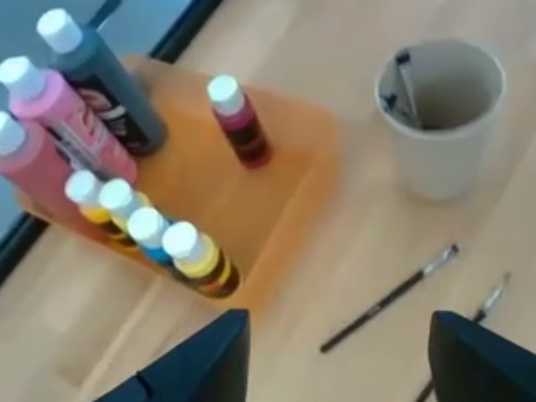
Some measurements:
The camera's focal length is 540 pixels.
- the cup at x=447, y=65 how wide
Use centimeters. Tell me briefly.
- To fit around the cup at x=447, y=65, the fingers should spread 8.2 cm.
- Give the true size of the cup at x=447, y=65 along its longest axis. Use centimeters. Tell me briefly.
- The maximum extent of the cup at x=447, y=65 is roughly 11.8 cm.
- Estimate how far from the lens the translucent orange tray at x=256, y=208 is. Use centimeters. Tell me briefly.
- The depth of the translucent orange tray at x=256, y=208 is 50.2 cm.
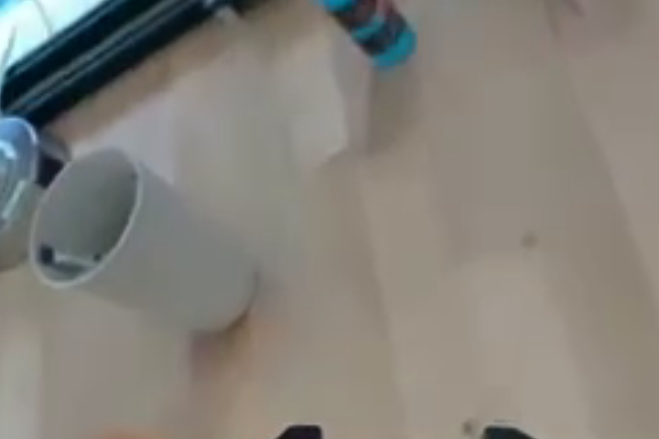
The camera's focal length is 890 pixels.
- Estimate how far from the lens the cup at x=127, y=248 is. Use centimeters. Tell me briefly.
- The depth of the cup at x=127, y=248 is 46.8 cm.
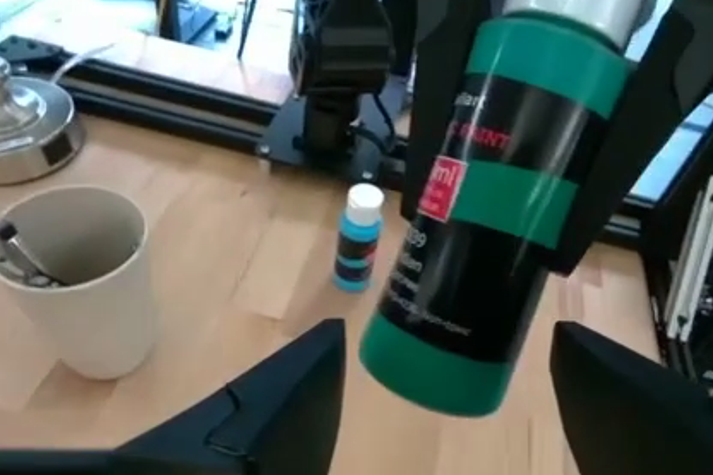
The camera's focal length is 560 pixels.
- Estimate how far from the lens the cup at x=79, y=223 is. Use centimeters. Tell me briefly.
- The depth of the cup at x=79, y=223 is 35.2 cm.
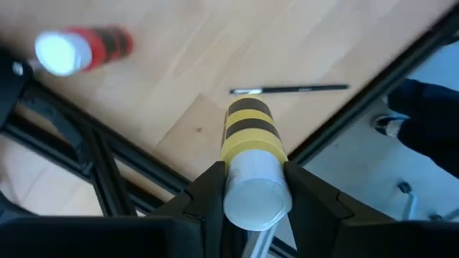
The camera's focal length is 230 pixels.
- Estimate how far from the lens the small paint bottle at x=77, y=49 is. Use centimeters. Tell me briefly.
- The depth of the small paint bottle at x=77, y=49 is 16.3 cm.
